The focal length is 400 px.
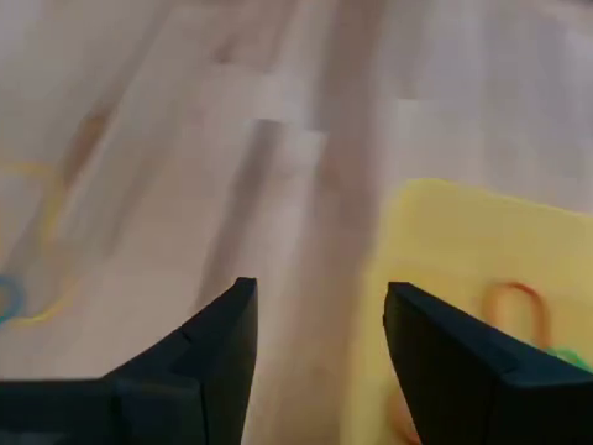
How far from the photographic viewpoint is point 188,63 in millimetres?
282

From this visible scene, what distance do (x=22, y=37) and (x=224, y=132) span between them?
0.168 meters

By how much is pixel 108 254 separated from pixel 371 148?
17.1 cm

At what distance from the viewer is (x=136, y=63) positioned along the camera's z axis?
0.911ft

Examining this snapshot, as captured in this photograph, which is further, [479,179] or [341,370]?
[479,179]

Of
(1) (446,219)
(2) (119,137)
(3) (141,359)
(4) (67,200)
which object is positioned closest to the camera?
(3) (141,359)

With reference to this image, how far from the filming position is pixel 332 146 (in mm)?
261

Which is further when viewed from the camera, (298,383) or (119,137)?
(119,137)

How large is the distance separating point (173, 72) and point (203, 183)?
0.313ft

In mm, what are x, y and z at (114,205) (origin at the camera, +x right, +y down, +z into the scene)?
(-104, -9, 225)

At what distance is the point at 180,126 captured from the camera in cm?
25.6

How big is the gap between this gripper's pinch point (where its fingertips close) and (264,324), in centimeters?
10.2

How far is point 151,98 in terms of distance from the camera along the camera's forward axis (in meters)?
0.264

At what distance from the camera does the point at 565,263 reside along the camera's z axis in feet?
0.659

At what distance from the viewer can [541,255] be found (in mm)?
198

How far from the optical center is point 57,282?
20.1 centimetres

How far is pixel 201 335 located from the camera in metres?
0.071

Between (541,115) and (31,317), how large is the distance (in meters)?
0.348

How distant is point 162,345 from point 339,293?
0.155 m

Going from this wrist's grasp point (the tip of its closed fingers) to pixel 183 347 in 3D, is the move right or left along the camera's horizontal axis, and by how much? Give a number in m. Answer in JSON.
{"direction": "left", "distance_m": 0.027}

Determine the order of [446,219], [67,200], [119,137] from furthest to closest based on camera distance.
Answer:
[119,137], [67,200], [446,219]

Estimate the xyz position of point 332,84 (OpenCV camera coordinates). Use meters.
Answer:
(0.026, -0.098, 0.287)

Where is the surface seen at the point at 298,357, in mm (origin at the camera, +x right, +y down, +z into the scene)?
(1, 67, 197)

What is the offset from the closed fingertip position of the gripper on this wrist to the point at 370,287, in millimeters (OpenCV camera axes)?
(32, 16, 109)

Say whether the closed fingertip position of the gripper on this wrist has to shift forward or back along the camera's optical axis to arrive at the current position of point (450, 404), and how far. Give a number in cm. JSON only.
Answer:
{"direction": "back", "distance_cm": 3.8}

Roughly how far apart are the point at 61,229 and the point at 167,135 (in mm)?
84
